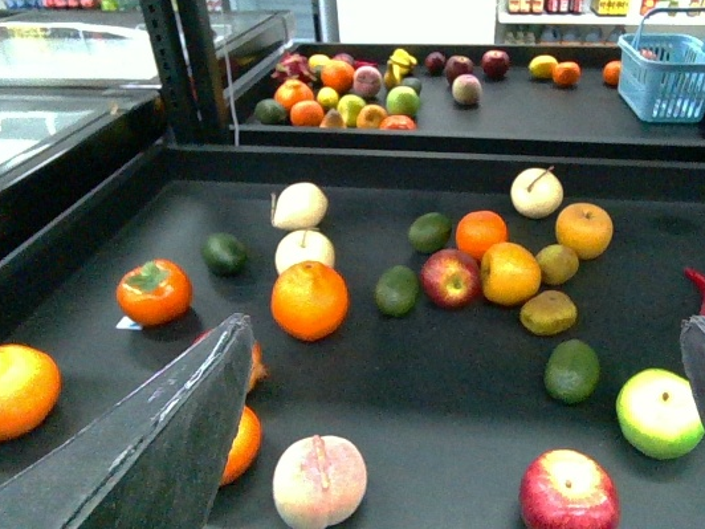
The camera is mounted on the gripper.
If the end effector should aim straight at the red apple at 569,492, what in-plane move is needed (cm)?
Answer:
11.4 to the right, 34.0 down
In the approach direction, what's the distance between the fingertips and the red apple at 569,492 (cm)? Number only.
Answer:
18.3
